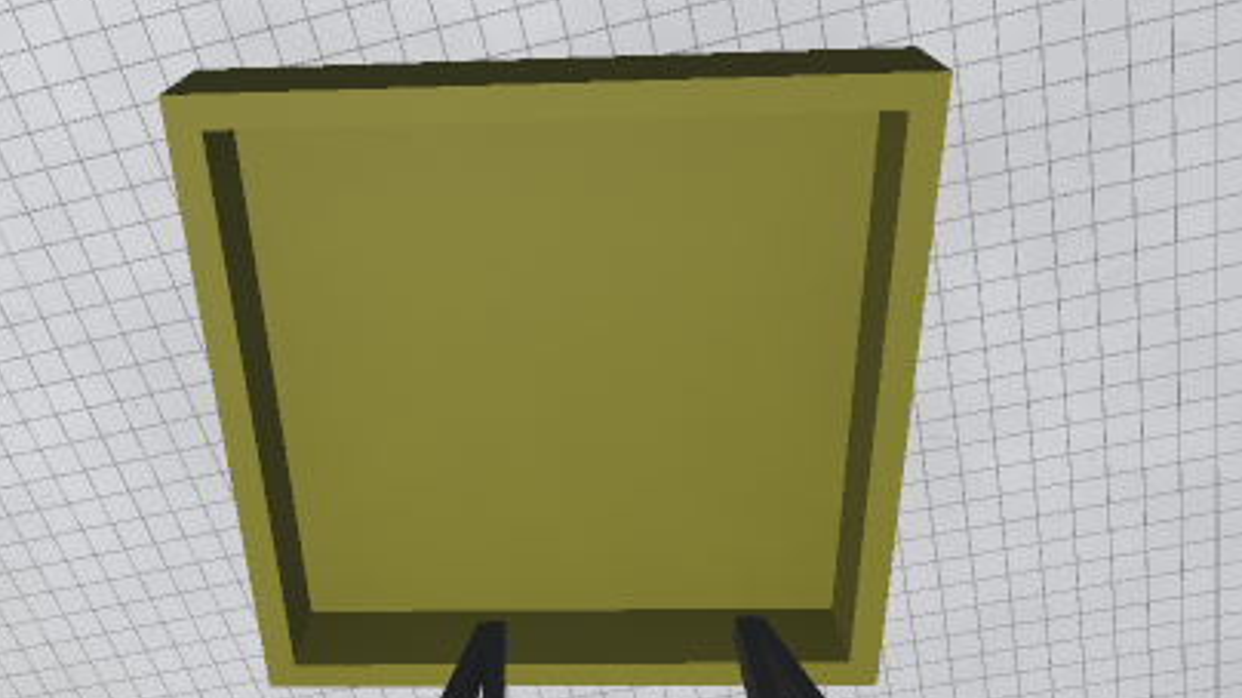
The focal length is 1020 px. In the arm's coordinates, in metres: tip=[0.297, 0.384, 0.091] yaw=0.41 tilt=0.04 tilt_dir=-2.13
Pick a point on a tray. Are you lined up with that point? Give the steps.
Tray: pixel (564, 352)
Where the gripper would land: (602, 330)
Offset right in the image ≈ -0.010 m
Offset up in the image ≈ -0.005 m
Image right, in the arm's axes = (cos(yaw), sin(yaw)) = (cos(0.41), sin(0.41)) = (0.917, 0.399)
Image up, in the arm's axes = (-sin(yaw), cos(yaw)) = (-0.399, 0.917)
Move = offset right × image right + offset up × image up = -0.010 × (0.917, 0.399) + (-0.005) × (-0.399, 0.917) = (-0.007, -0.009) m
Goal = tip + move = (0.297, 0.384) + (-0.007, -0.009) = (0.290, 0.375) m
Length of the move = √((-0.007)² + (-0.009)²) = 0.011 m
Lined up (within 0.02 m)? 0.011 < 0.02, so yes
